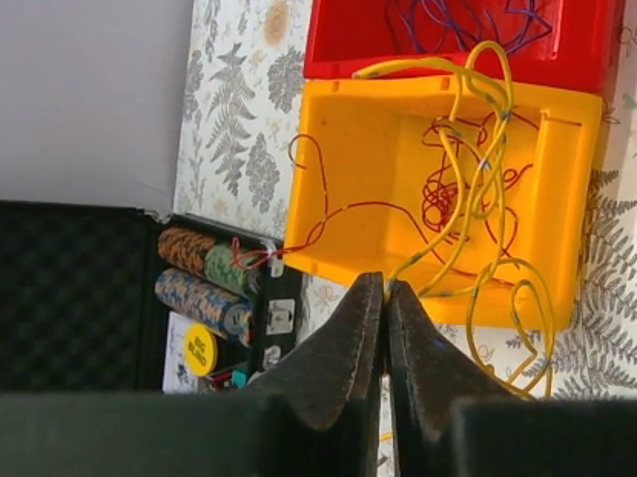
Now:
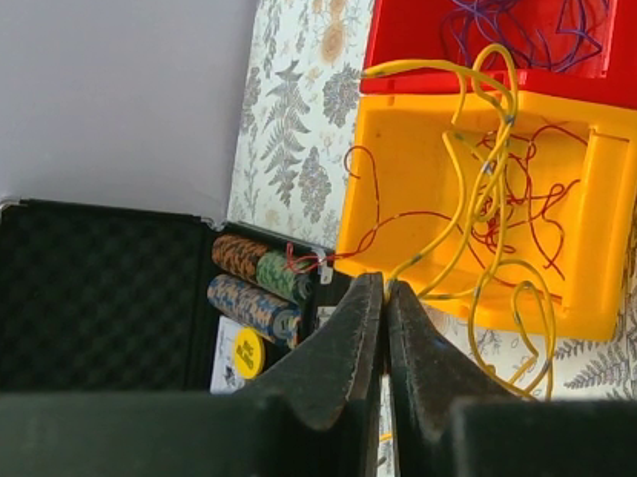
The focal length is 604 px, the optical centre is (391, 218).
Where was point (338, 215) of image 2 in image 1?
[287, 205]
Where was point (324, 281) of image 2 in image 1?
[275, 274]
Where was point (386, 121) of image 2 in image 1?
[331, 108]
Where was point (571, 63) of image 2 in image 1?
[521, 44]
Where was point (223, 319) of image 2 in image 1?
[173, 315]
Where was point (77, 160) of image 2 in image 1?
[6, 154]
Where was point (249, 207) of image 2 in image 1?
[196, 198]
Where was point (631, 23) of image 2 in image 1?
[581, 2]
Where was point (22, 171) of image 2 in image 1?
out of view
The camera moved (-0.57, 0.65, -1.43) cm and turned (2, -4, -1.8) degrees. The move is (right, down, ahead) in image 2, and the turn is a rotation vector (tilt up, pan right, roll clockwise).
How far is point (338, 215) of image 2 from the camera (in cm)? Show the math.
Same point in image 1: (287, 205)
Lens distortion: small
Corrected for the turn = (287, 205) rotated by (-2, 4, 1.8) degrees = (330, 224)
Shift in y = 224 - 215 = 9 px, too small to triangulate
Estimated depth ≈ 55.0 cm
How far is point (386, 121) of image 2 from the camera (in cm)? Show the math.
Same point in image 1: (331, 108)
Lens distortion: small
Corrected for the turn = (331, 108) rotated by (-2, 4, 1.8) degrees = (377, 129)
Shift in x = 377 - 386 = -9 px, too small to triangulate
Estimated depth ≈ 40.5 cm
